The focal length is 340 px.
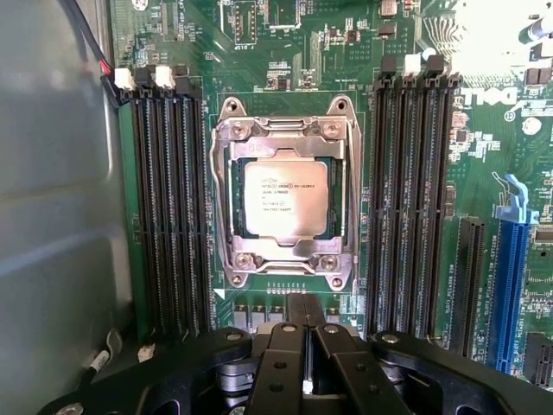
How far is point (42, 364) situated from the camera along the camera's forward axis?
14.2 cm

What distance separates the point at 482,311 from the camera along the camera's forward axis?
186 mm

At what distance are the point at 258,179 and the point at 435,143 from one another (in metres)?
0.090

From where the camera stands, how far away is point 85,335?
0.170 metres

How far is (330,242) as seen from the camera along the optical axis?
0.180m

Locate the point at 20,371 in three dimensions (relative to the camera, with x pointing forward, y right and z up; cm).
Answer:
(13.1, -9.9, -6.2)

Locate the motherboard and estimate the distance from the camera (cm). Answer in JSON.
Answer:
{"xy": [302, 52], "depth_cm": 17.1}

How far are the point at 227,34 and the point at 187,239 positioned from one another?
0.111m

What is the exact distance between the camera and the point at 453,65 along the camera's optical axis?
149 mm

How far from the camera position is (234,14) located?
17.0 centimetres

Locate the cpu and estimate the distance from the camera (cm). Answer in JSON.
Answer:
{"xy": [287, 197], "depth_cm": 17.6}

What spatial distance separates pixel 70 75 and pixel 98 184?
52 mm

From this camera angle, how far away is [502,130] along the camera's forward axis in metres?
0.169

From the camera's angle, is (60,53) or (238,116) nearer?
(60,53)

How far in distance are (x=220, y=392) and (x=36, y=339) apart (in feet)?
0.292

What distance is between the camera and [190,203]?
0.621 ft

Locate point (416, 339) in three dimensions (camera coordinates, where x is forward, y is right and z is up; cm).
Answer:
(10.4, 4.3, -3.9)

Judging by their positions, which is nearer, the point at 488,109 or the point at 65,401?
the point at 65,401

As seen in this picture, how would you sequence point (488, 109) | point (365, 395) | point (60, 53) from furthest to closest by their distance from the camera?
point (488, 109), point (60, 53), point (365, 395)
